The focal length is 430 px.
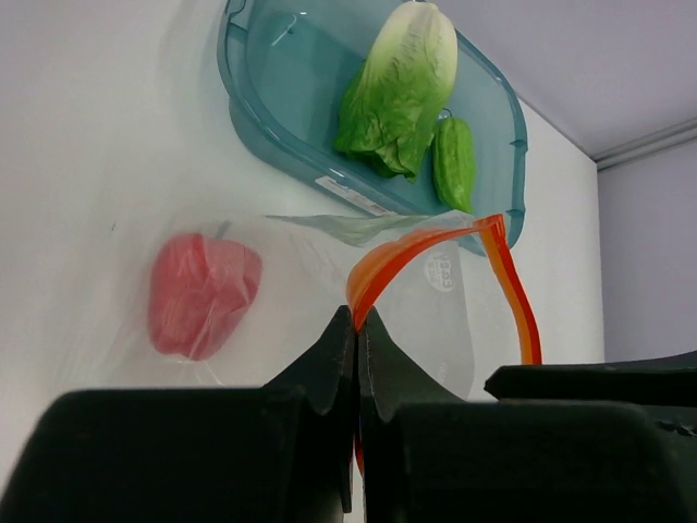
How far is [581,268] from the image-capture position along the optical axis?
28.37 inches

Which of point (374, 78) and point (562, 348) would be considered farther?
point (562, 348)

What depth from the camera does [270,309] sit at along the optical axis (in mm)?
377

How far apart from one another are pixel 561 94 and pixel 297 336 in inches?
24.80

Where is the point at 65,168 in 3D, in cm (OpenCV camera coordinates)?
(-20.9, -6.8, 30.5)

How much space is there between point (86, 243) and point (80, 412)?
32.1 centimetres

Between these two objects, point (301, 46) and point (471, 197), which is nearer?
point (301, 46)

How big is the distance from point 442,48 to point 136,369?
39.9 centimetres

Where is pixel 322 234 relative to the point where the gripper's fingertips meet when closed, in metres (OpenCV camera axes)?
(-0.032, -0.046, 0.270)

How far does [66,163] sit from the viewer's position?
30.6 centimetres

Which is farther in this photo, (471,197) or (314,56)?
(471,197)

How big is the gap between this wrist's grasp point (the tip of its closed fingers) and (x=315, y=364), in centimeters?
5.7

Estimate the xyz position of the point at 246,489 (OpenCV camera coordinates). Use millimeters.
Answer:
(-8, 16, 30)

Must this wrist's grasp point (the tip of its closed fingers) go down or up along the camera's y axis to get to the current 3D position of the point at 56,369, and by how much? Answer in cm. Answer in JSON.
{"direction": "down", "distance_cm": 5.3}

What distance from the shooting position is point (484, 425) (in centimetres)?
3.3

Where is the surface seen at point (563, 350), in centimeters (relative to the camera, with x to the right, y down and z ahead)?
(31.8, 13.4, 64.2)

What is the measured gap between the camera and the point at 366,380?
0.274 feet

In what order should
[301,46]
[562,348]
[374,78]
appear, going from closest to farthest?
[374,78], [301,46], [562,348]

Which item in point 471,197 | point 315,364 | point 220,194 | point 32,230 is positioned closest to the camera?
point 315,364

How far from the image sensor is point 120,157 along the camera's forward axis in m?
0.329

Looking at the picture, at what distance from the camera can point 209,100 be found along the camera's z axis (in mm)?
382

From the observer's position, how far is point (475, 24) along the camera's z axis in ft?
2.032

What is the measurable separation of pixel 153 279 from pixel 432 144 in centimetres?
36.8

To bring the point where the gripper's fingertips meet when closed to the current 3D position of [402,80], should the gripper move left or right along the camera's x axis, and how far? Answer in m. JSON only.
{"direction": "right", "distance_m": 0.044}

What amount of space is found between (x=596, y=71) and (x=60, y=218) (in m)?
0.741

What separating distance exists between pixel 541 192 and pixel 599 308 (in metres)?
0.233

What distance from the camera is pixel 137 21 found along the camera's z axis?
357 millimetres
